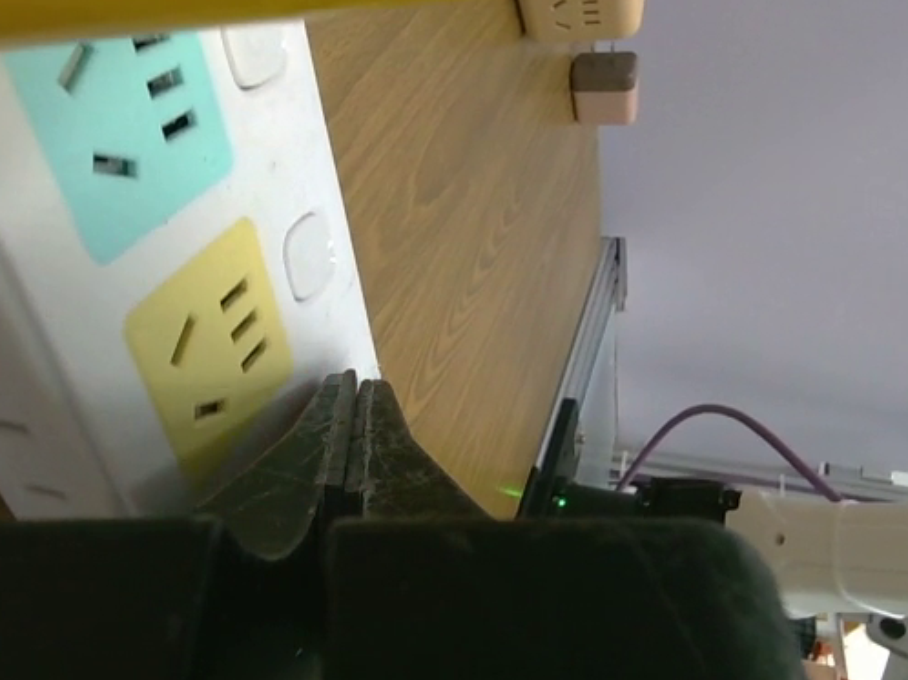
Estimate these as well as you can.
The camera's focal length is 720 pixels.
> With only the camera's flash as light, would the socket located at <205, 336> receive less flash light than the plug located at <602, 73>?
No.
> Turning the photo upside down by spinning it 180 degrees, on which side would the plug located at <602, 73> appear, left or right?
Left.
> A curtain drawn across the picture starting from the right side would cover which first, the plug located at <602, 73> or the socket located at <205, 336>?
The plug.
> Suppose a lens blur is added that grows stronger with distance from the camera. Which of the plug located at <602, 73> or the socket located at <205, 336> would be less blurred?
The socket.
